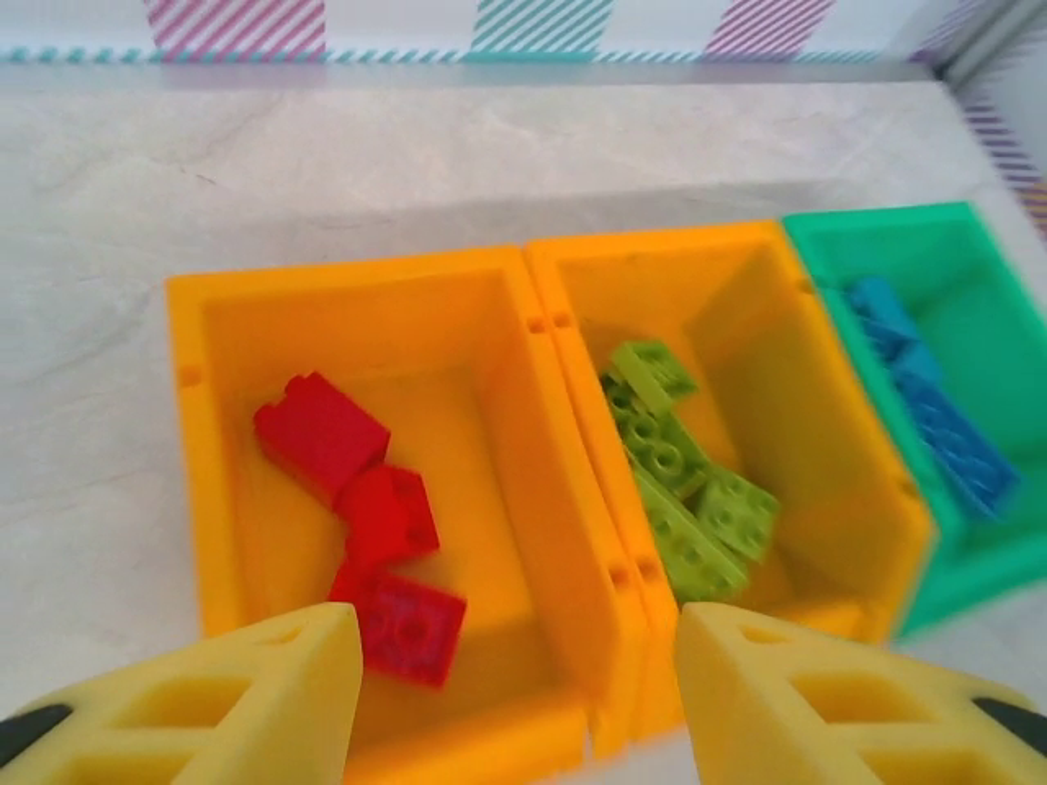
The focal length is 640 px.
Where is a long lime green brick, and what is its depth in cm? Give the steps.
Location: (645, 363)
Opposite edges: (629, 342), (674, 400)
Apparent size = √((674 - 629)² + (400 - 342)²) = 73 px
Actual size ≈ 3.2 cm
Distance from the camera = focal length · actual size / apparent size = 640 · 3.2 / 73 = 28.1 cm
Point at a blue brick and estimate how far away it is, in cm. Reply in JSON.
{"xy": [984, 478], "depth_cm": 28.7}
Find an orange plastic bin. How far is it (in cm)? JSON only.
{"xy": [779, 412], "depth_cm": 28.2}
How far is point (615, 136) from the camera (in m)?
0.39
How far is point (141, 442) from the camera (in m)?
0.25
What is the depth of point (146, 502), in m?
0.24
